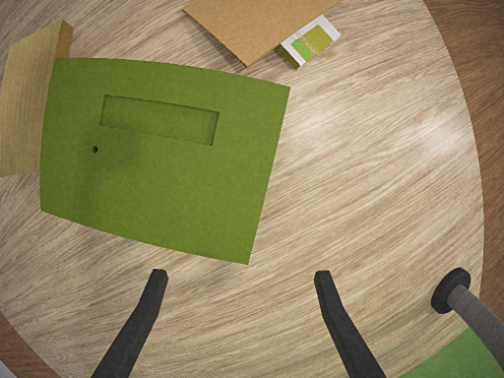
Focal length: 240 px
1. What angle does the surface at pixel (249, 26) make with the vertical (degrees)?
79
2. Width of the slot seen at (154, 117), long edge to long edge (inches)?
1
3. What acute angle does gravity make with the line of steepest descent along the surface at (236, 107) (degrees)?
90
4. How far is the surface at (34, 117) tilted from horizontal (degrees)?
9
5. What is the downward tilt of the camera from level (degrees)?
77
